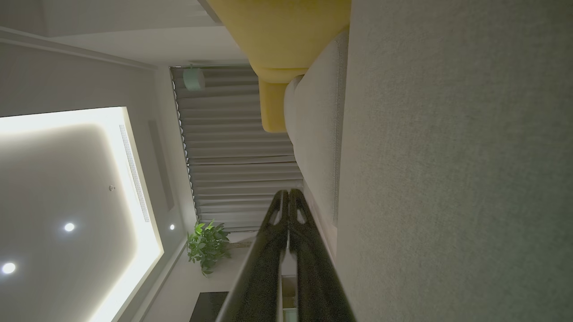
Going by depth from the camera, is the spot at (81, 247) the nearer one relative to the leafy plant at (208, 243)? Yes.
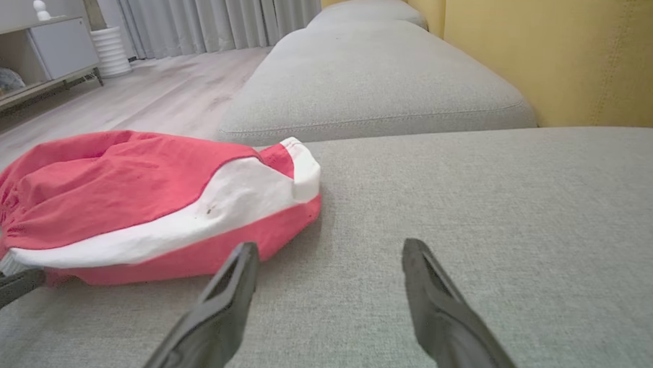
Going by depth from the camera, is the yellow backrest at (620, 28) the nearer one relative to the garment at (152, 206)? No.
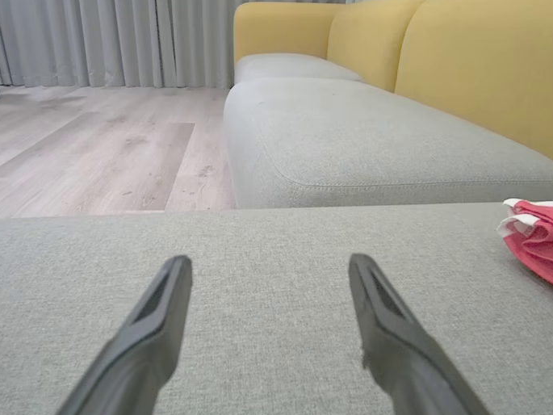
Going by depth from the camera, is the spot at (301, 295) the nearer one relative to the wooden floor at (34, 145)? Yes.
